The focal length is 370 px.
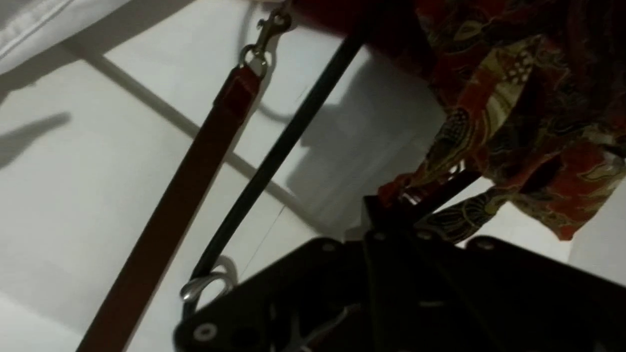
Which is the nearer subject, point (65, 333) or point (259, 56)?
point (65, 333)

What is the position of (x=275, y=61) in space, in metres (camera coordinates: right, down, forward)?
(-0.030, -0.091, 0.290)

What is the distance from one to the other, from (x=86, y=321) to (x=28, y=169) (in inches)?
3.78

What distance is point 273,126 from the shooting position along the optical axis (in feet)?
0.935

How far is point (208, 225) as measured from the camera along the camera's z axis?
0.251m

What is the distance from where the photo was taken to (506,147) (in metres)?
0.233

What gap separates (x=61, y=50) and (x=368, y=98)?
22.5cm

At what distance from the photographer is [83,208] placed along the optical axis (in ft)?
0.734

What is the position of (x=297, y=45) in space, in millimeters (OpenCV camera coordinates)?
(-13, -107, 302)

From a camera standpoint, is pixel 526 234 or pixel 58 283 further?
pixel 526 234

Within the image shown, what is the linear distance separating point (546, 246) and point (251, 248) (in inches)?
14.27

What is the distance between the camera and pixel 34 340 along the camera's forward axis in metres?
0.212

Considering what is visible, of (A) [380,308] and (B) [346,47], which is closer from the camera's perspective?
(A) [380,308]

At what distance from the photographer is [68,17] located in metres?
0.181

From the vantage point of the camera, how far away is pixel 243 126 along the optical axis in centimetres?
27.5

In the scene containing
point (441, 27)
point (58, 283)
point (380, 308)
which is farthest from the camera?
point (441, 27)

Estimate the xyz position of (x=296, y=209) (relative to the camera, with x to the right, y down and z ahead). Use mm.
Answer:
(-13, 26, 284)

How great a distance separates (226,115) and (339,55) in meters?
0.088

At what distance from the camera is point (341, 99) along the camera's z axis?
0.311 m

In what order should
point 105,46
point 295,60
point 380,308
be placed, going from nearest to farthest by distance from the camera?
point 380,308 < point 105,46 < point 295,60

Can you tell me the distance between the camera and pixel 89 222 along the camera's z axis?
0.224 meters

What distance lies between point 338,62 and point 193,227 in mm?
149

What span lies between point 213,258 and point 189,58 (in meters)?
0.141
